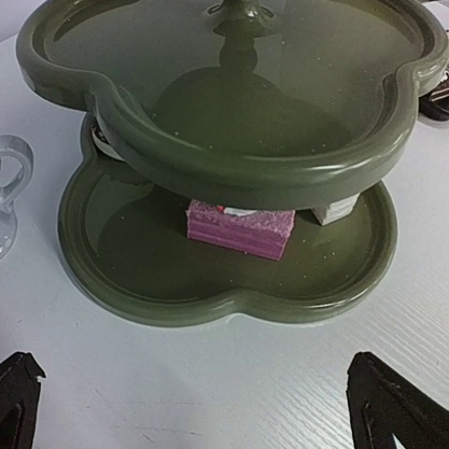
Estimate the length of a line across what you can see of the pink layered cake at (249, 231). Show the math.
True size ~ 6.7 cm
Edges: (187, 225), (289, 235)
Apparent size = sqrt((289 - 187)**2 + (235 - 225)**2) = 102 px
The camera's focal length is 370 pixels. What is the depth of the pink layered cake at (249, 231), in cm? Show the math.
Distance = focal length * true size / apparent size = 370 * 6.7 / 102 = 24.3 cm
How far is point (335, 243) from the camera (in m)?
0.248
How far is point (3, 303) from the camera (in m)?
0.223
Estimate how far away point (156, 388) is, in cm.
19.4
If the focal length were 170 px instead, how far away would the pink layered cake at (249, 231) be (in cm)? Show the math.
Distance = focal length * true size / apparent size = 170 * 6.7 / 102 = 11.2 cm
